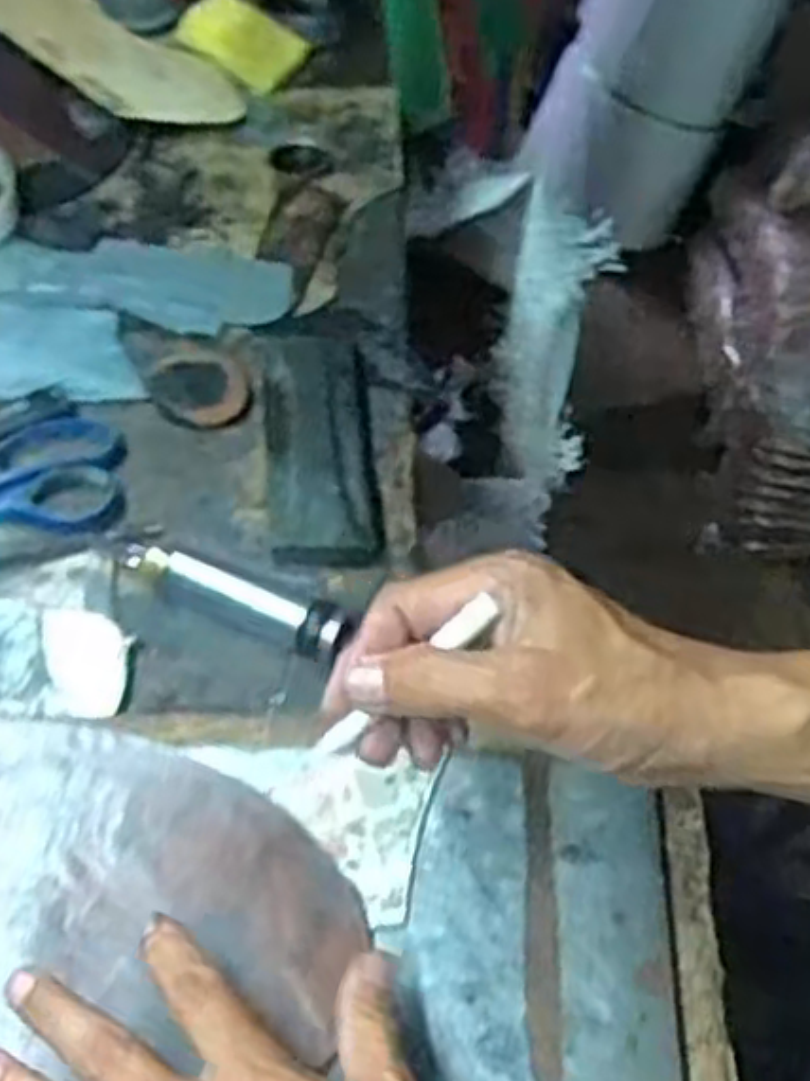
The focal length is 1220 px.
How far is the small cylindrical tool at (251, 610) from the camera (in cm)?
57.4
